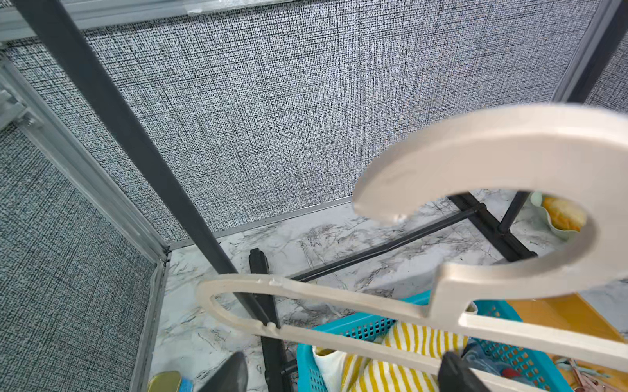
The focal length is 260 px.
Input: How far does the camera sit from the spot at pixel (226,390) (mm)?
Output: approximately 76 millimetres
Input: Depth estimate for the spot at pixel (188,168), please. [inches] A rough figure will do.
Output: approximately 25 inches
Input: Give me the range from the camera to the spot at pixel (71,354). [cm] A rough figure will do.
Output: approximately 46 centimetres
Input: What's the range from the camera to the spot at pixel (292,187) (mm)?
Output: approximately 719 millimetres
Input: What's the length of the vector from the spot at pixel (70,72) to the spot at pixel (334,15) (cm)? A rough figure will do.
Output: approximately 45 centimetres
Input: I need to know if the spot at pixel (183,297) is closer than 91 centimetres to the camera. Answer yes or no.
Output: yes
